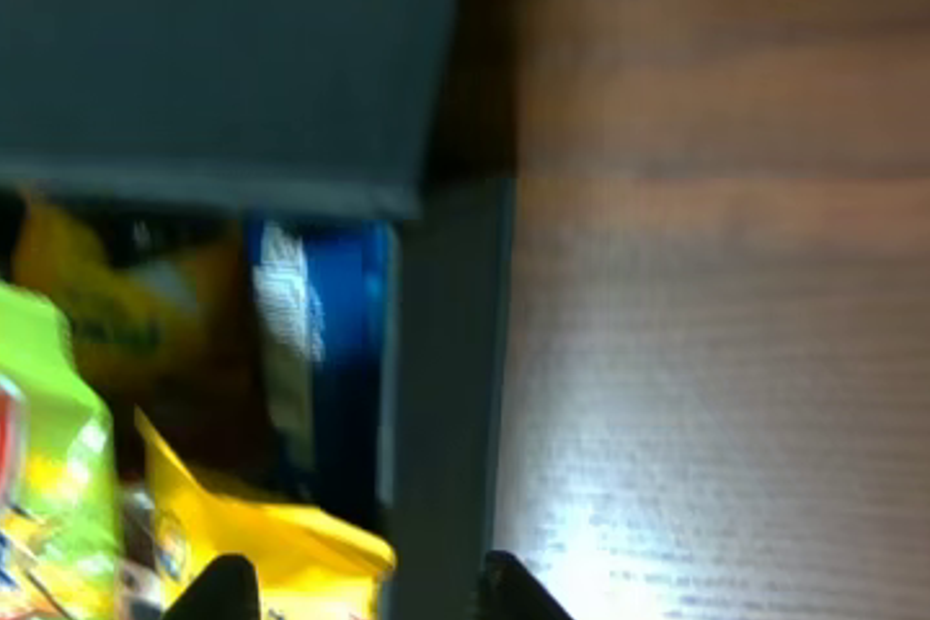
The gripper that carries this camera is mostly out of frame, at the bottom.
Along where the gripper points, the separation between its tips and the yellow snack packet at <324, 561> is fifty-one millimetres.
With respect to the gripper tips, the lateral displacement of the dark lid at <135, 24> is forty-one millimetres left.
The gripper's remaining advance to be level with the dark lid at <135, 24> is ninety millimetres.
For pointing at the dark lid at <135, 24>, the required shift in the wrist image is up.
